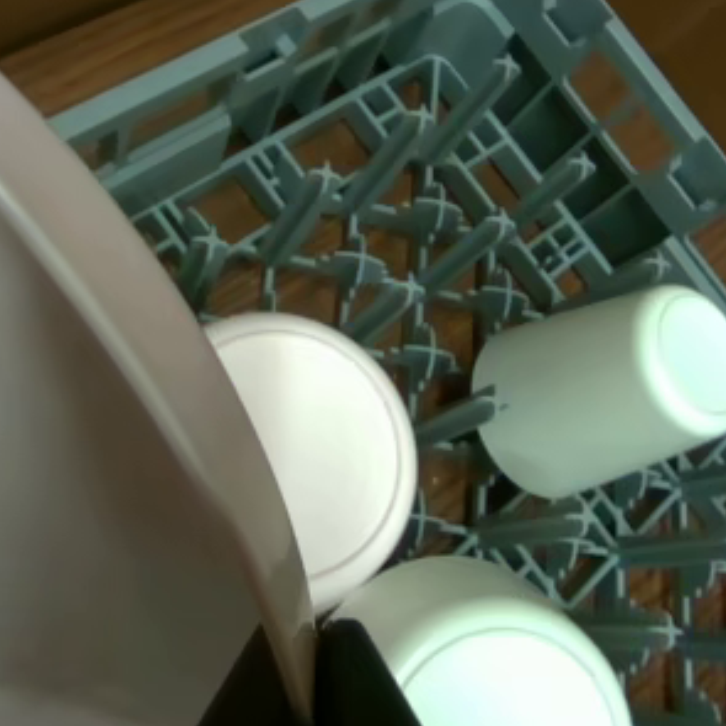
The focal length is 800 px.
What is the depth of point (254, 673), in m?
0.077
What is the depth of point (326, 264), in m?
0.364
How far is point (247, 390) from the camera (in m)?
0.259
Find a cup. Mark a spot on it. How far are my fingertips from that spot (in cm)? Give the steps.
Where the fingertips would meet: at (306, 661), depth ≈ 9.5 cm
Cup: at (626, 385), depth ≈ 27.8 cm
Forward = object depth - fingertip depth = 27.8 - 9.5 = 18.3 cm
Right of the fingertips ≈ 11.1 cm
Down from the fingertips ≈ -2.9 cm
Distance = √(forward² + right² + down²) = √(18.3² + 11.1² + (-2.9)²) = 21.6 cm
